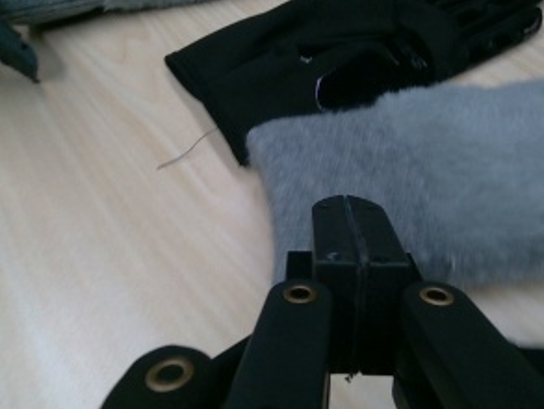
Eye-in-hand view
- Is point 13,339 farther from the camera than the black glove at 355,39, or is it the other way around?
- the black glove at 355,39
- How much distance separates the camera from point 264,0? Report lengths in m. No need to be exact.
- about 0.26 m
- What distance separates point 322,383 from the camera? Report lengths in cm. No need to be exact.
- about 5 cm
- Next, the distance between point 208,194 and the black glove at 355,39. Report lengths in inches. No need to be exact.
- about 4 in
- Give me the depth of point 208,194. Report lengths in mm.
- about 190 mm
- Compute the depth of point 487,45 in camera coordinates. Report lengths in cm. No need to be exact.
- about 21 cm
